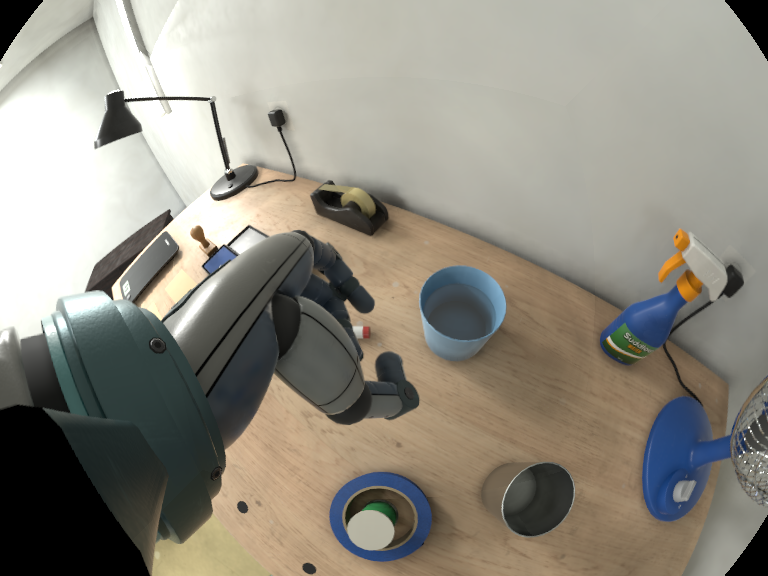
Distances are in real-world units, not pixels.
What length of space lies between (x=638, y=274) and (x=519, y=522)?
373mm

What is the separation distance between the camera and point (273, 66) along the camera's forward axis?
38.6cm

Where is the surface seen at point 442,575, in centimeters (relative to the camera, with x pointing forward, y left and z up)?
(17.7, -6.8, -33.3)

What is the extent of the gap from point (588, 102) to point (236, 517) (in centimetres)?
66.7

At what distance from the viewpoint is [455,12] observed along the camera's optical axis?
0.185m

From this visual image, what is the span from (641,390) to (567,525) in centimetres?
22.8

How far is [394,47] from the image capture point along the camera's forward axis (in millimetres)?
264

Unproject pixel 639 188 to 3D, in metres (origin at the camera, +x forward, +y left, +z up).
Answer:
(0.205, -0.311, 0.121)

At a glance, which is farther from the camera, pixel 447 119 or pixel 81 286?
pixel 81 286

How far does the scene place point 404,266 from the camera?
43.5 cm

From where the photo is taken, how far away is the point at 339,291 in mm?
172

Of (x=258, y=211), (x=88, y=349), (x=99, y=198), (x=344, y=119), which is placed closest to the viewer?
(x=88, y=349)

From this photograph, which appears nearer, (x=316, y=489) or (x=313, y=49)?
(x=316, y=489)

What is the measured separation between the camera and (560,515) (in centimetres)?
14.7

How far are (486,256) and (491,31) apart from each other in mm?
342

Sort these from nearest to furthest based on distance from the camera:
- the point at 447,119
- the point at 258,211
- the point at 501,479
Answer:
the point at 501,479 → the point at 447,119 → the point at 258,211

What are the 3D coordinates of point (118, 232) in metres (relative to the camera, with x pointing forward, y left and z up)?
(1.807, 2.810, 0.587)

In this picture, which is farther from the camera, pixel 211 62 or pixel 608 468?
pixel 211 62

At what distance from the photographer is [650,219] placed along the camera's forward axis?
216mm

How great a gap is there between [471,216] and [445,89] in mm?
216

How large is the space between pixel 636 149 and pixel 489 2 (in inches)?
9.11

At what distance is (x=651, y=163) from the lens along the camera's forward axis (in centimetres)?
17.3

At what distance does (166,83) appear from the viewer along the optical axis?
2.119 feet
